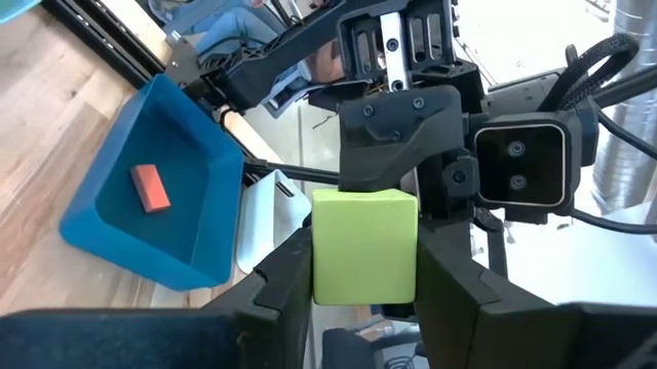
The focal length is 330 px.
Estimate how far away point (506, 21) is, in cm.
315.6
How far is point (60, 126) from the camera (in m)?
0.362
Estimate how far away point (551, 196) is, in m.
0.195
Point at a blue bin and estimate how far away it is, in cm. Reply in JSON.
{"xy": [98, 221], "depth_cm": 29.7}
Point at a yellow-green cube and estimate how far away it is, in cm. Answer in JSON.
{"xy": [363, 246], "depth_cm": 9.4}
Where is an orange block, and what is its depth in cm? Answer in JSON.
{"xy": [150, 189], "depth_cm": 42.1}
